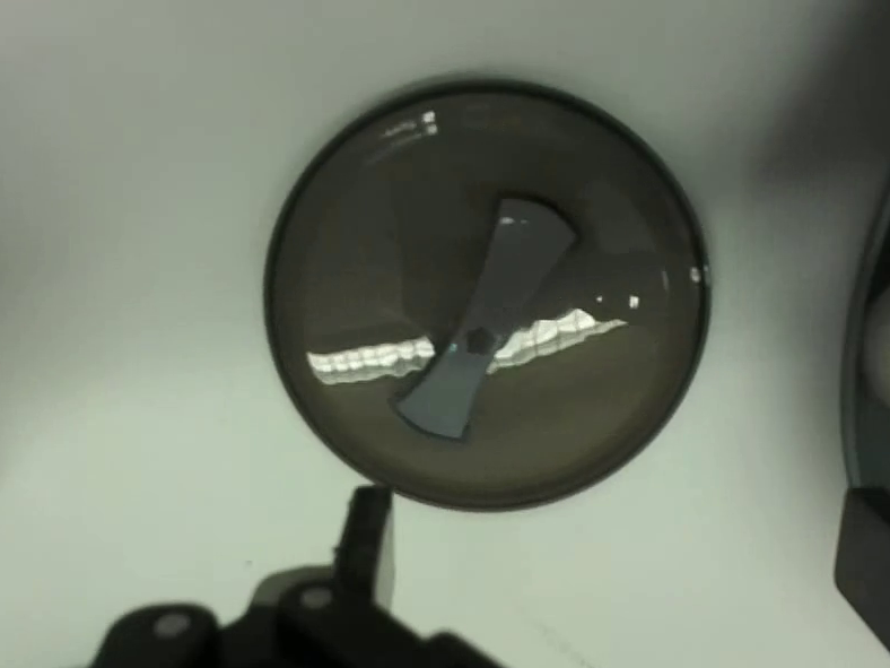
I'm about to grab the lid near (490, 292). How wide is it in m? Answer in JSON.
=> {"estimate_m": 0.110}
How far is it from the lid near (490, 292) over to the grey handle near (531, 241) in m? Answer in JSON.
=> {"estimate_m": 0.015}
Depth to the grey handle near (531, 241), please. [m] Answer in JSON.
=> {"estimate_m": 0.195}
